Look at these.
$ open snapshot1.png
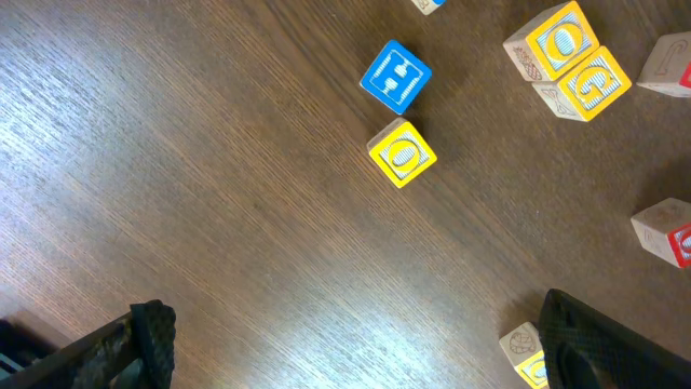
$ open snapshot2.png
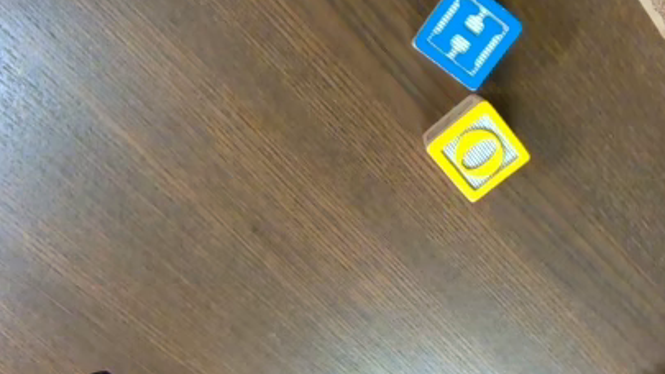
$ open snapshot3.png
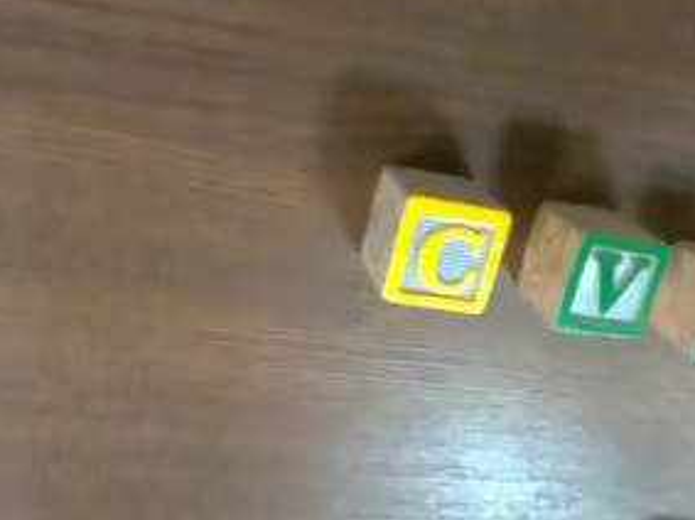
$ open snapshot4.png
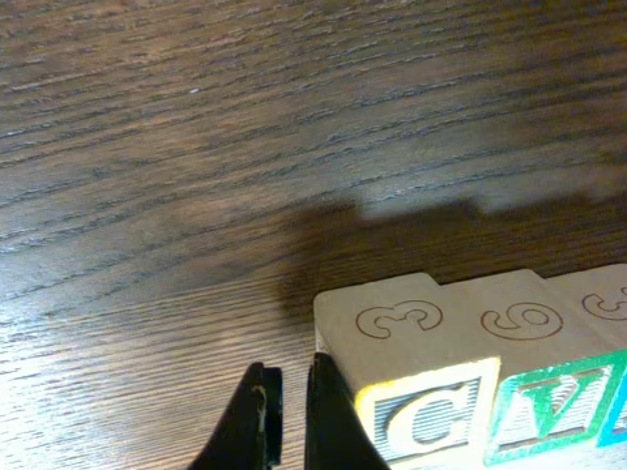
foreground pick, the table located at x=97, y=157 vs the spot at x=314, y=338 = table located at x=97, y=157
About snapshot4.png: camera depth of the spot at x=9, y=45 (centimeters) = 6.7
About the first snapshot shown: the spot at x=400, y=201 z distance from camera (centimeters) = 25.1
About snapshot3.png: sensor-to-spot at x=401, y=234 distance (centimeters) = 20.8
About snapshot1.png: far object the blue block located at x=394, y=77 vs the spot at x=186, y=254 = spot at x=186, y=254
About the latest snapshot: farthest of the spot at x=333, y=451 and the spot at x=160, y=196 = spot at x=160, y=196
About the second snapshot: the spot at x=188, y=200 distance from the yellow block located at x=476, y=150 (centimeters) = 13.7
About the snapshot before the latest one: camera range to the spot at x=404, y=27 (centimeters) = 21.6
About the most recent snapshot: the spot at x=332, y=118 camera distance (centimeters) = 8.6
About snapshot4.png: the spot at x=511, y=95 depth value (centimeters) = 9.4
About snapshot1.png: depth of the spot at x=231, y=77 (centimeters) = 22.8
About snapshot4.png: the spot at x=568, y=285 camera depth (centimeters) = 11.7
